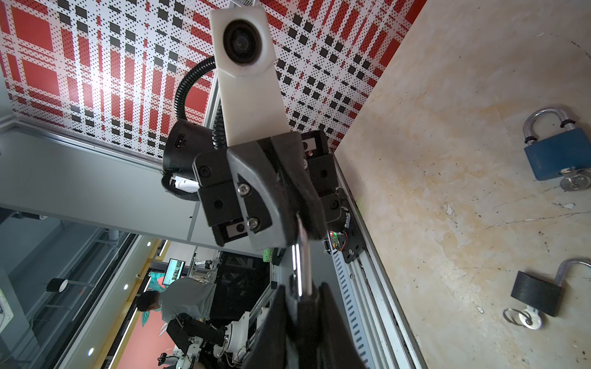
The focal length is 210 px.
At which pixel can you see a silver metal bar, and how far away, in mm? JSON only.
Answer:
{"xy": [302, 255], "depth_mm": 75}

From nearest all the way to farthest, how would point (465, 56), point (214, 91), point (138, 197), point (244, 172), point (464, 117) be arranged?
point (244, 172) → point (464, 117) → point (465, 56) → point (214, 91) → point (138, 197)

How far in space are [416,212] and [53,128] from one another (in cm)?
102.6

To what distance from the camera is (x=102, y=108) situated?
621 millimetres

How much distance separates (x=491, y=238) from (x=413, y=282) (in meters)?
0.130

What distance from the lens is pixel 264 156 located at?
0.115m

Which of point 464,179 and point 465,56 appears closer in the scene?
point 464,179

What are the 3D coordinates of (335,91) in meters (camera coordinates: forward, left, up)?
(0.671, -0.117, 0.270)

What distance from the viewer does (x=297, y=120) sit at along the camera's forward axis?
0.713 metres

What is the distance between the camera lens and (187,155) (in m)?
0.200

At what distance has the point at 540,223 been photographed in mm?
228

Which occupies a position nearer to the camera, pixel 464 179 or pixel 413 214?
pixel 464 179

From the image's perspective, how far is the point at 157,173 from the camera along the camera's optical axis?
0.764 meters

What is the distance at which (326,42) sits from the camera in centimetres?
59.2

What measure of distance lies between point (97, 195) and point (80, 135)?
24.2 cm

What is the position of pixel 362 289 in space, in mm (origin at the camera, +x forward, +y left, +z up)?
(431, -131, -212)

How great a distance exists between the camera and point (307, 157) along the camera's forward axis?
167mm

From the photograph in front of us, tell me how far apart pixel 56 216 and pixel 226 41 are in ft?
3.911
